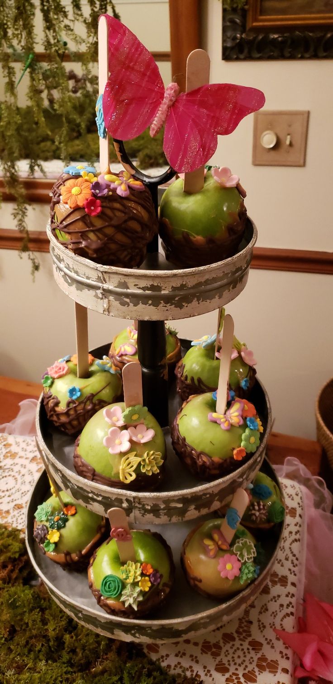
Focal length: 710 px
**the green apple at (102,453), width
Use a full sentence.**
For the green apple at (102,453), the width is 8.8 cm.

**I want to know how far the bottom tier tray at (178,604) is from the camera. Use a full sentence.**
The z-distance from the camera to the bottom tier tray at (178,604) is 77.1 cm.

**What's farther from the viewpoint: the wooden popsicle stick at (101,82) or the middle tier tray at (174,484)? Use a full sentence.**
In terms of distance to the camera, between the wooden popsicle stick at (101,82) and the middle tier tray at (174,484) the larger belongs to the middle tier tray.

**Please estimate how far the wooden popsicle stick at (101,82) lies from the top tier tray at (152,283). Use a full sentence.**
A string stretched from the wooden popsicle stick at (101,82) to the top tier tray at (152,283) would measure 19.0 cm.

